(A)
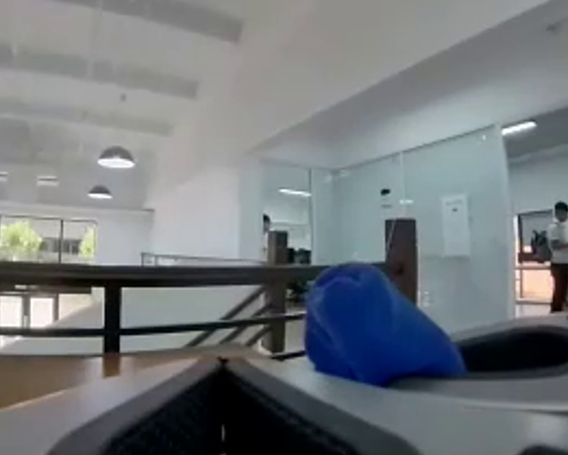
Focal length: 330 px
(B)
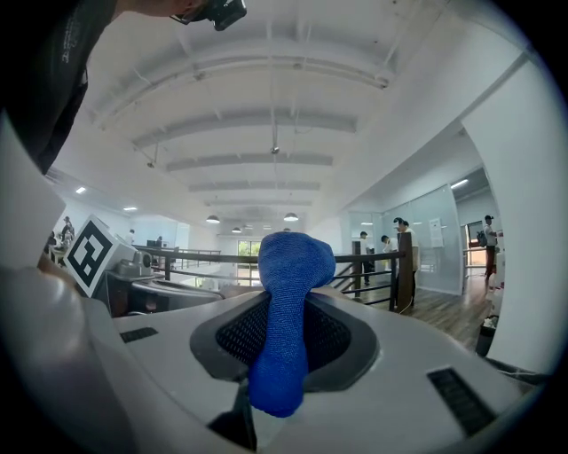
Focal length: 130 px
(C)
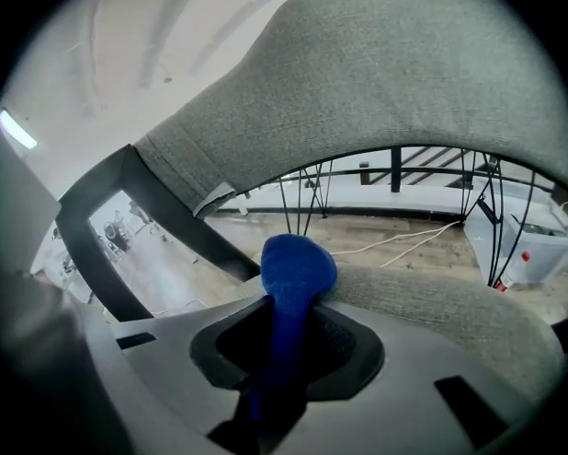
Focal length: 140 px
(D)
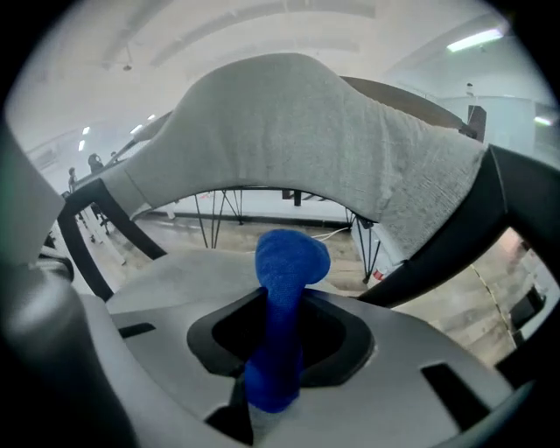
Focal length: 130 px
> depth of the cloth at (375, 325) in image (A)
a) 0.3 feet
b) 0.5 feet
b
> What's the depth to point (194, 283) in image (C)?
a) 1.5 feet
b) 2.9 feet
b
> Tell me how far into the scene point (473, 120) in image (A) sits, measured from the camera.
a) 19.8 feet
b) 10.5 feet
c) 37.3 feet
b
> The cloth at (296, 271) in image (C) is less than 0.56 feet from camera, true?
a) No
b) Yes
b
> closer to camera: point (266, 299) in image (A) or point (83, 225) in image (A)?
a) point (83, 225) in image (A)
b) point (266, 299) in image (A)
b
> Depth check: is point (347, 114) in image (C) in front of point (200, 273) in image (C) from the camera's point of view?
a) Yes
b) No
a
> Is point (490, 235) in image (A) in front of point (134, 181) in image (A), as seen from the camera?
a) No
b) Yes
b
